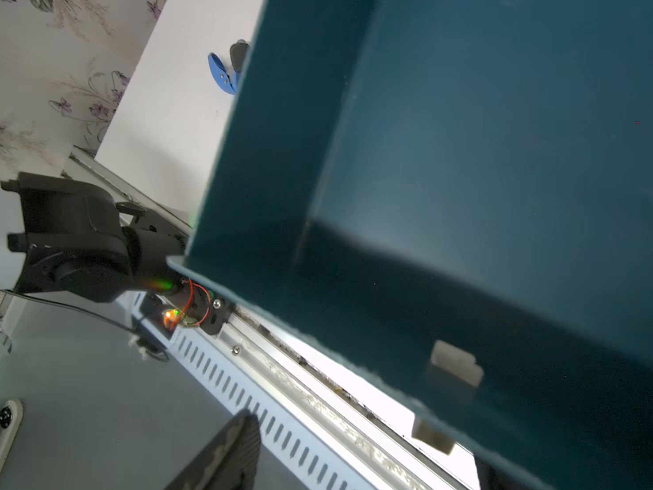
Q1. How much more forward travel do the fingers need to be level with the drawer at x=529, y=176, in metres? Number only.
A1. 0.060

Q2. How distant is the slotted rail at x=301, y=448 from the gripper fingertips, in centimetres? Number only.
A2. 22.5

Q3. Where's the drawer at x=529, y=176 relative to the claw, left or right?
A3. right

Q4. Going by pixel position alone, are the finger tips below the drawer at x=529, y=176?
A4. yes

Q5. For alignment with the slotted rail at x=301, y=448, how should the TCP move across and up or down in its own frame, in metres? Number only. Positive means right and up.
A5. -0.055, -0.186

